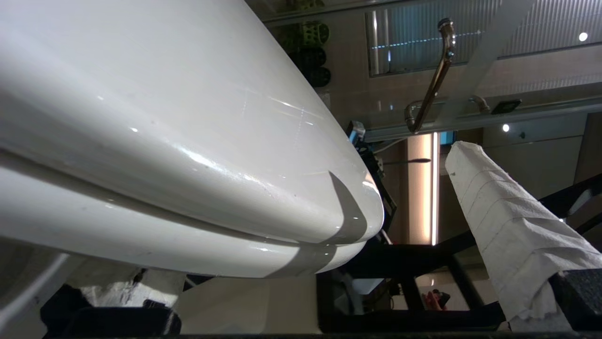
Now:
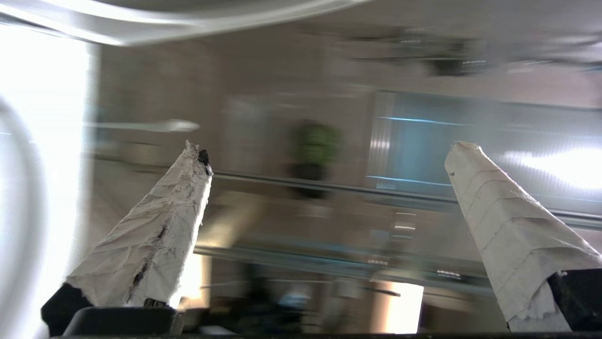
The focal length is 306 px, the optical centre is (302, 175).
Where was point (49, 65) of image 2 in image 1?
out of view
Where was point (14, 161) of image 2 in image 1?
out of view
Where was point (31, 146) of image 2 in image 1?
out of view
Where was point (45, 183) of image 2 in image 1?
out of view
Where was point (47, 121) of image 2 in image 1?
out of view
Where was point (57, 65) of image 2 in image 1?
out of view
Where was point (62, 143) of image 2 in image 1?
out of view
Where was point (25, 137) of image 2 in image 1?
out of view
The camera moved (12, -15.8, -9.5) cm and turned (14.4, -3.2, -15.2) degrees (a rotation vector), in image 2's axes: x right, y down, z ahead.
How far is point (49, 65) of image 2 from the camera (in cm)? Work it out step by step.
Same point in image 1: out of view, so can't triangulate
Depth by eye ≈ 39.5 cm
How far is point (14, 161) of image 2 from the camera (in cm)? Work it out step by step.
Same point in image 1: out of view, so can't triangulate
Depth by eye ≈ 43.4 cm
